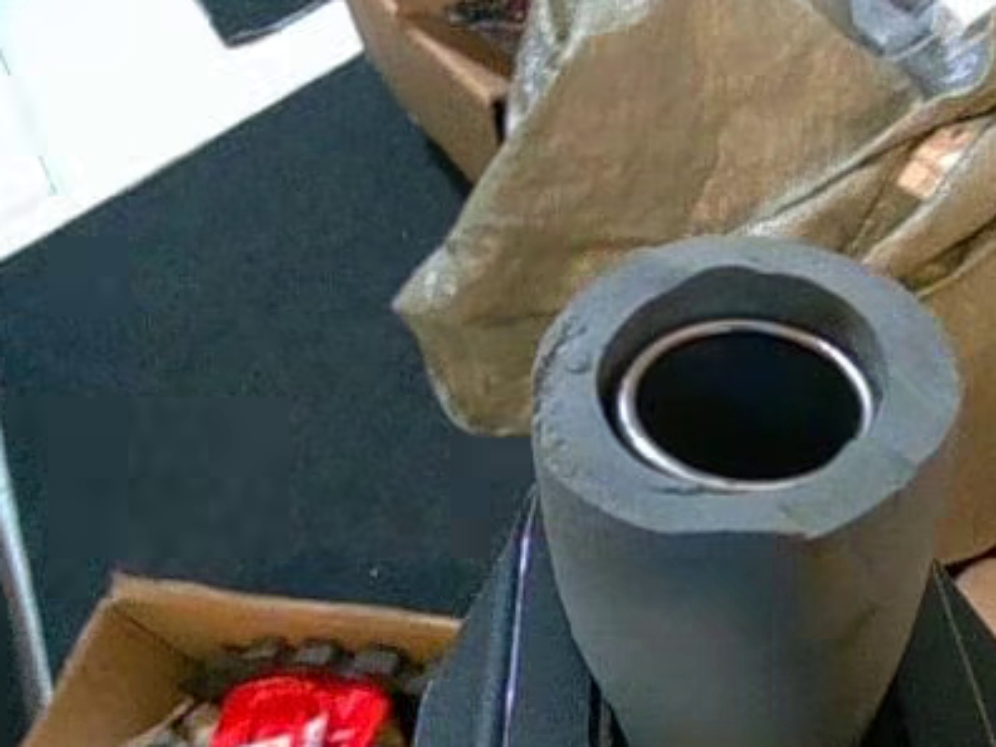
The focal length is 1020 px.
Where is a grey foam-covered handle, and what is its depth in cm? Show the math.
Position in the image: (743, 609)
Edges: (562, 599), (919, 599)
Size in pixels = 919 - 562 = 357 px
True size ~ 2.2 cm
Distance = focal length * true size / size in pixels = 1020 * 2.2 / 357 = 6.3 cm
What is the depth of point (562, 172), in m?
0.629
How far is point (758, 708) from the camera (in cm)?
6.4
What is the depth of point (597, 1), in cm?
64.8
